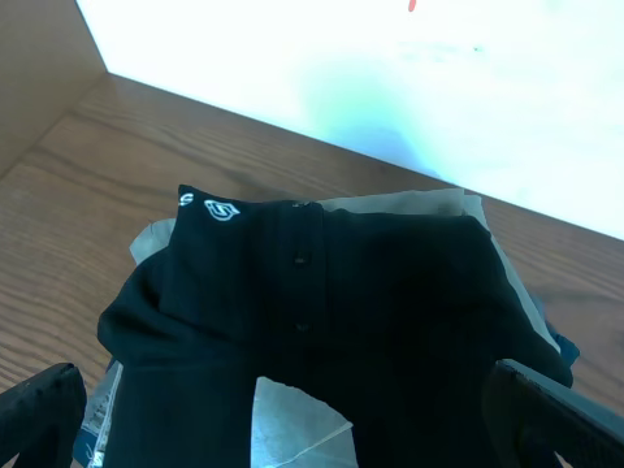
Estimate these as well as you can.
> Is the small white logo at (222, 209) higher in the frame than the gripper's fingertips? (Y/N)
Y.
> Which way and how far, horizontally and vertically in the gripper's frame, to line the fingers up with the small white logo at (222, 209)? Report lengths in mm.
Left by 39 mm, down by 31 mm.
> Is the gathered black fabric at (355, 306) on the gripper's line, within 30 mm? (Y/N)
N.
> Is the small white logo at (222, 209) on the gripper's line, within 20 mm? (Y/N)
N.
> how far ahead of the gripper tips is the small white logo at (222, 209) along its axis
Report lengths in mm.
174 mm.
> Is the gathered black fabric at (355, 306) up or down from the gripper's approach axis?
Down.
